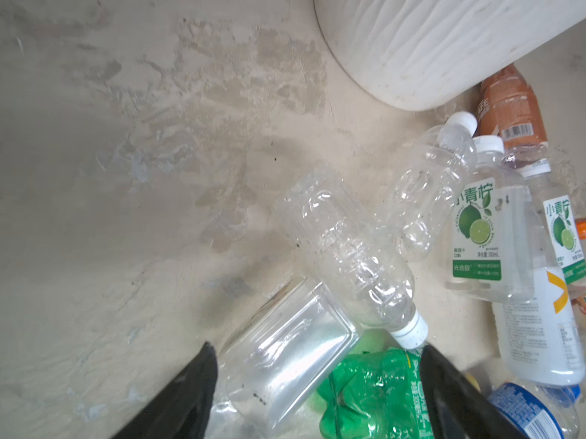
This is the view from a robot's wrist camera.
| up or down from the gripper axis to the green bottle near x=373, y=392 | down |
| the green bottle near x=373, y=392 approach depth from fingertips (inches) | 2.0 |
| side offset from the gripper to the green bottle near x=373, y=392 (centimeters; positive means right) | 4.3 |
